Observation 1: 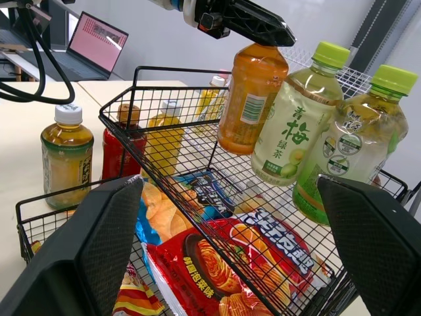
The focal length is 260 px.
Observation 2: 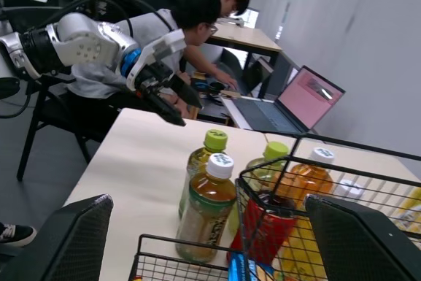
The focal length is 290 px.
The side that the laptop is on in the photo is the right.
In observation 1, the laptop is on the left.
